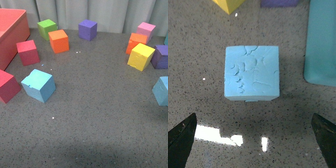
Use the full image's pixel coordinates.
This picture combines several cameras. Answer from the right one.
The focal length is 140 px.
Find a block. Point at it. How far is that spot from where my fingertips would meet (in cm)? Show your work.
Where the fingertips would meet: at (251, 117), depth ≈ 10.0 cm
Block: at (252, 72), depth ≈ 14.9 cm
Forward = object depth − fingertip depth = 14.9 − 10.0 = 4.9 cm
Right of the fingertips ≈ 0.5 cm
Down from the fingertips ≈ -3.6 cm
Straight-line distance = √(forward² + right² + down²) = √(4.9² + 0.5² + (-3.6)²) = 6.1 cm
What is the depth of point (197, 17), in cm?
22.9
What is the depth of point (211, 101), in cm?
20.5
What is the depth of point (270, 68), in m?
0.148
